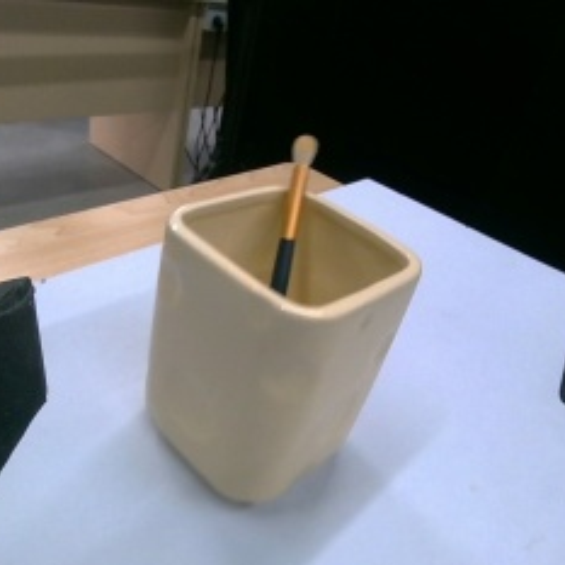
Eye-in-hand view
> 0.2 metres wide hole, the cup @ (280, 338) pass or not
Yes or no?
Yes
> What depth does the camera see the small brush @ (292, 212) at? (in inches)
9.3
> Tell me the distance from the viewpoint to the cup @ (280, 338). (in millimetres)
173
